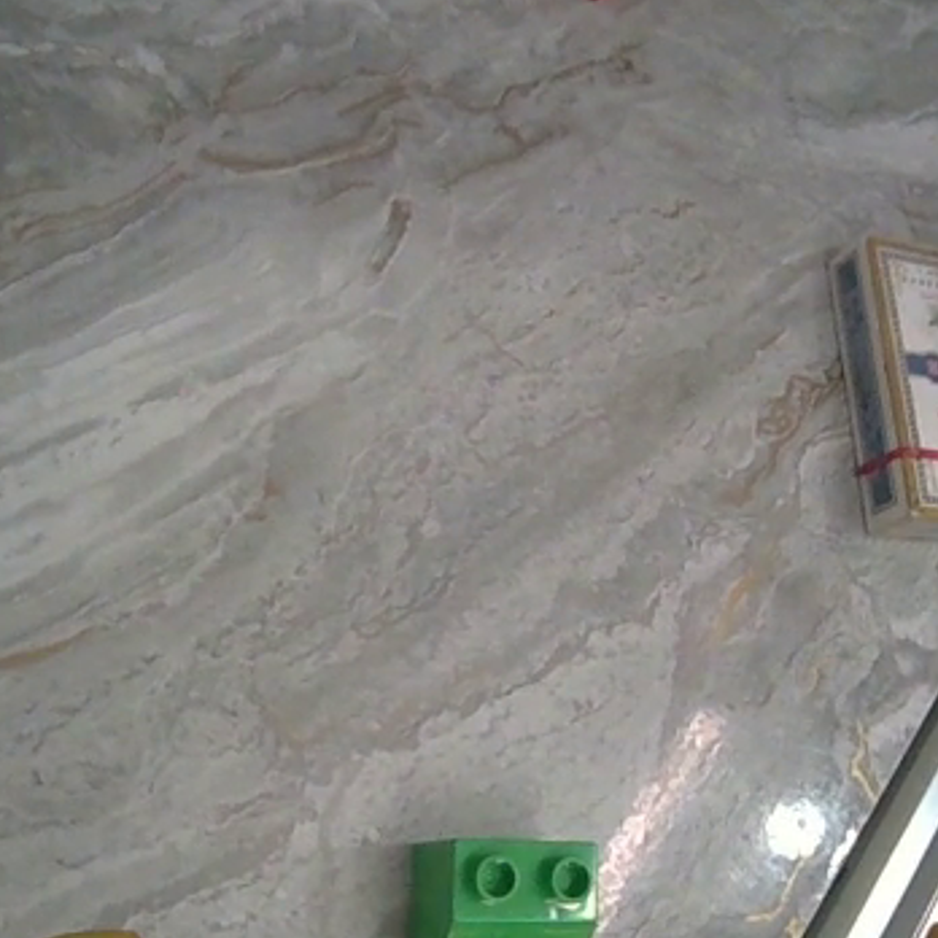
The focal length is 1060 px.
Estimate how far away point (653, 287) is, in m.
0.300
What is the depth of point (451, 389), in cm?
26.8
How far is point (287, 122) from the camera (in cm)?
27.0
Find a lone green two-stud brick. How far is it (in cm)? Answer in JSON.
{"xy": [502, 912], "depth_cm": 20.8}
